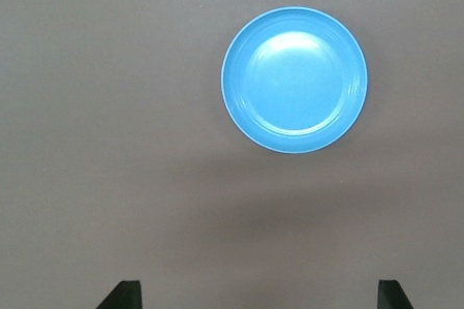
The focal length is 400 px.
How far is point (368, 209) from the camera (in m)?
0.60
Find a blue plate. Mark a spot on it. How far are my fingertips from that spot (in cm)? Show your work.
Where the fingertips would meet: pixel (261, 289), depth ≈ 16.4 cm
Blue plate: pixel (294, 80), depth ≈ 56.0 cm
Ahead = object depth - fingertip depth = 56.0 - 16.4 = 39.6 cm
Right of the fingertips ≈ 2.1 cm
Down from the fingertips ≈ -14.3 cm
Distance = √(ahead² + right² + down²) = √(39.6² + 2.1² + (-14.3)²) = 42.2 cm
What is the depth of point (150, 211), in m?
0.60
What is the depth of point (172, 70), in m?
0.56
